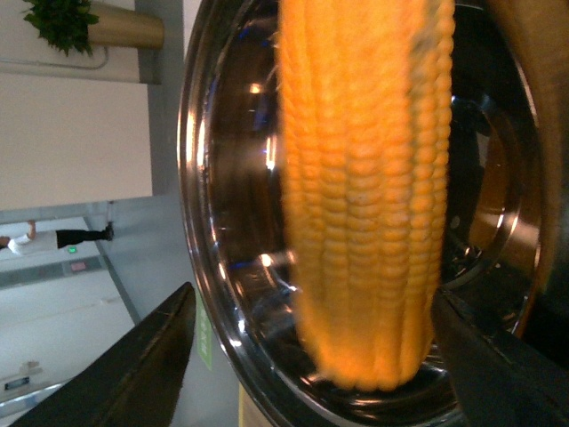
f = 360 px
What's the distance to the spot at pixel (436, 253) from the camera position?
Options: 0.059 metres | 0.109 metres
0.109 metres
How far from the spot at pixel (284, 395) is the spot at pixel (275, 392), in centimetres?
0.9 centimetres
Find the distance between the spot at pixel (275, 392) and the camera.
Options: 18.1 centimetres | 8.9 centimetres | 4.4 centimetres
18.1 centimetres
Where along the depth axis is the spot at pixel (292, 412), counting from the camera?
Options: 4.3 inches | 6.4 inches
6.4 inches
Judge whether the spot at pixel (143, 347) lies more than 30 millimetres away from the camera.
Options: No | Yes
Yes
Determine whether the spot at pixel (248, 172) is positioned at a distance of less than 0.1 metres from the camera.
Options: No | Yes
No
